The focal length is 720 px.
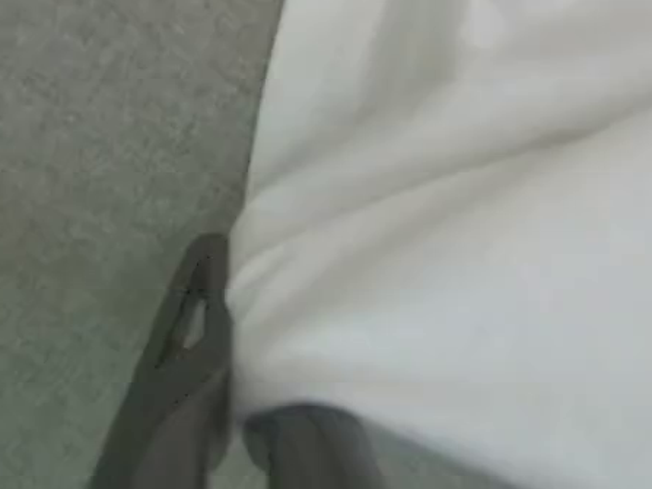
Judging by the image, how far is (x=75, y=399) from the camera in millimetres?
120

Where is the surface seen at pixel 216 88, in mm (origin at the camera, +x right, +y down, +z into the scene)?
(-20, -28, 127)

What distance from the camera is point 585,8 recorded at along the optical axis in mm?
151

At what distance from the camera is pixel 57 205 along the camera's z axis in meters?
0.117

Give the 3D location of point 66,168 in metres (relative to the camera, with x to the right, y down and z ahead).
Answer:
(-0.044, -0.013, 0.117)

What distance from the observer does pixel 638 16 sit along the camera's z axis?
0.154 metres

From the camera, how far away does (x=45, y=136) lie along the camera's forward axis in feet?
0.378

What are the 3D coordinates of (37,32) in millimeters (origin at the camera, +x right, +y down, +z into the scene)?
(-48, -35, 112)

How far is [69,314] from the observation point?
0.119m

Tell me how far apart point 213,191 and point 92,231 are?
23 mm

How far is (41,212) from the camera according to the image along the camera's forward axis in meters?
0.116

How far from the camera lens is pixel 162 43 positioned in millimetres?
122

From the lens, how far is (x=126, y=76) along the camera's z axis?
0.393ft
